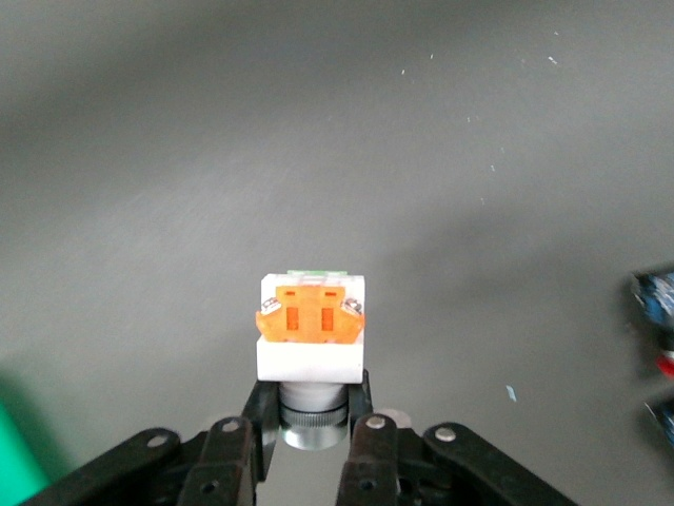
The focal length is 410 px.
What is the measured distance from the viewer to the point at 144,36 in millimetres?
303

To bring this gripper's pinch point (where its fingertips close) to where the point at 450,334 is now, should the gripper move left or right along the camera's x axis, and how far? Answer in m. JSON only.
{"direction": "right", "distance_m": 0.097}

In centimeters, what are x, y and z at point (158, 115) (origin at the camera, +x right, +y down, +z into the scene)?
(-13.9, -10.9, 31.0)

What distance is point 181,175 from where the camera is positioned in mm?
315

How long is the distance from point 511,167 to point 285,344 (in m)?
0.238

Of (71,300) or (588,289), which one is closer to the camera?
(588,289)

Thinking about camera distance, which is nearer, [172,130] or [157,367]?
[172,130]

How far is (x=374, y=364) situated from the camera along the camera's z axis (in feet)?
1.069

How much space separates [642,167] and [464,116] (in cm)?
13.6

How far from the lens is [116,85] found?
309mm

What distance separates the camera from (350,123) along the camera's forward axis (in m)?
0.304

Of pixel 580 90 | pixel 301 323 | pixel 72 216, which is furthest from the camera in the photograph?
pixel 72 216

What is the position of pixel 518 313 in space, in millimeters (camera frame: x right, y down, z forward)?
(138, 43, 315)

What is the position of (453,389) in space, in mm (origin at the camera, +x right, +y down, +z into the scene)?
(90, 105, 325)

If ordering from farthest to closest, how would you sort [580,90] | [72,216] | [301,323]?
[72,216], [580,90], [301,323]

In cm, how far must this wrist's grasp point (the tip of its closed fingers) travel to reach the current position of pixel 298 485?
22.2

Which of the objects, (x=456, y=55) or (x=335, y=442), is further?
(x=456, y=55)

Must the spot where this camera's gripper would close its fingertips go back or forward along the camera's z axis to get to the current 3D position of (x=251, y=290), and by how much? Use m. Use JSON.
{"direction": "forward", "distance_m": 0.159}

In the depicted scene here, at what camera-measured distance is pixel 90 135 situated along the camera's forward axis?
31.4 cm

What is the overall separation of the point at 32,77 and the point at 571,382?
0.481 meters

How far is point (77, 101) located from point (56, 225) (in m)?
0.098

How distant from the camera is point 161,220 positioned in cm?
32.0

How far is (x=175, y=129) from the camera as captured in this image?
0.311 metres

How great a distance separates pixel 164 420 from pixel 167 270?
127 mm

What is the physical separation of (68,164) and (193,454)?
298mm

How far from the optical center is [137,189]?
31.8 centimetres

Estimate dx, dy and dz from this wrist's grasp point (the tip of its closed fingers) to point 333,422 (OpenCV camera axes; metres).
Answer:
(0.008, -0.003, -0.017)
